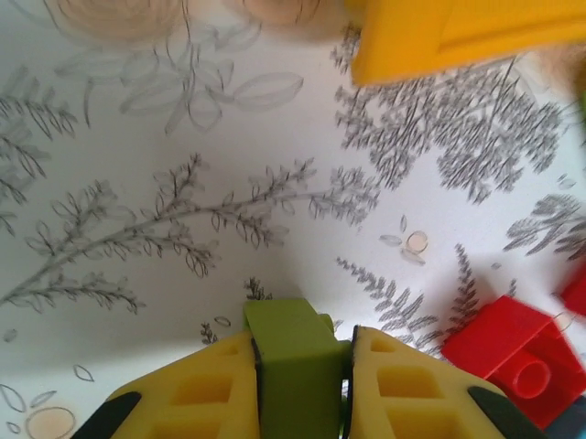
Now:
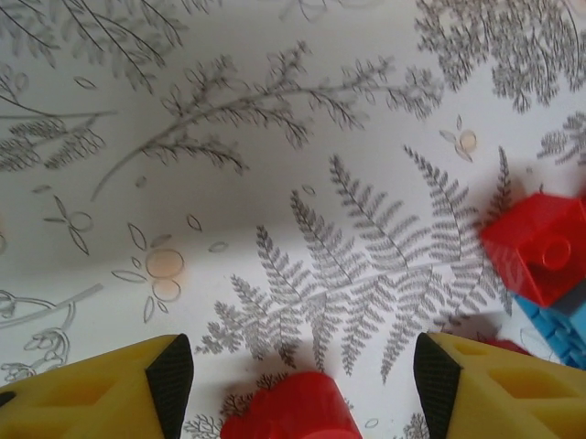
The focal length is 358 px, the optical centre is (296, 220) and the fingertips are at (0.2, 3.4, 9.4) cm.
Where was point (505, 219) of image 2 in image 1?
[472, 328]
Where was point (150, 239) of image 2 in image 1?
[29, 398]
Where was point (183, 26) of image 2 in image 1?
[44, 154]
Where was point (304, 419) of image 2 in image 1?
out of view
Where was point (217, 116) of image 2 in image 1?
[98, 251]
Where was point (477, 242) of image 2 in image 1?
[440, 354]
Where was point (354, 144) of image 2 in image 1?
[273, 264]
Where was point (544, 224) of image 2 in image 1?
[515, 344]
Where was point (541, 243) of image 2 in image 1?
[514, 366]
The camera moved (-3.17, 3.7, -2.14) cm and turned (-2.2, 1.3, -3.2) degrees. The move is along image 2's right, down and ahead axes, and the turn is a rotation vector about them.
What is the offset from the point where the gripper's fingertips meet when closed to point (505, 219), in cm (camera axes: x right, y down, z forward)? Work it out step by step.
In image 1: (472, 328)
Lens distortion: small
Corrected for the turn = (472, 328) rotated by (2.2, -1.3, 3.2) degrees = (454, 321)
Parallax in y = 321 - 219 = 102 px
Pixels from centre = 321 - 220 = 101 px
Depth = (focal length · move down - pixels from centre · move ahead) / parallax = (358 · 3.7 - 101 · (-2.14)) / 102 = (1324.6 - (-216.14)) / 102 = 1540.74 / 102 = 15.1 cm
Right of the camera = (x - centre x) · depth / focal length = (505 - 296) · 15.1 / 358 = 8.8 cm
Down from the camera = (y - centre y) · depth / focal length = (219 - 220) · 15.1 / 358 = 0.0 cm
From the fingertips = (right, down, depth) - fingertips = (8.8, 0.0, 15.1) - (0.2, 3.4, 9.4) = (8.6, -3.4, 5.7) cm
Between the fingers? no
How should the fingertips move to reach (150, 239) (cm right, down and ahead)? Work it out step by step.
In image 1: (29, 398)
Lens distortion: small
Corrected for the turn = (29, 398) rotated by (2.2, -1.3, 3.2) degrees = (12, 369)
Parallax in x = 12 - 150 = -138 px
Pixels from centre = 12 - 296 = -284 px
Depth = (focal length · move right - pixels from centre · move ahead) / parallax = (358 · (-3.17) - (-284) · (-2.14)) / (-138) = (-1134.86 - 607.76) / (-138) = -1742.62 / (-138) = 12.6 cm
Right of the camera = (x - centre x) · depth / focal length = (150 - 296) · 12.6 / 358 = -5.1 cm
Down from the camera = (y - centre y) · depth / focal length = (239 - 220) · 12.6 / 358 = 0.7 cm
From the fingertips = (right, down, depth) - fingertips = (-5.1, 0.7, 12.6) - (0.2, 3.4, 9.4) = (-5.3, -2.7, 3.2) cm
Between the fingers? no
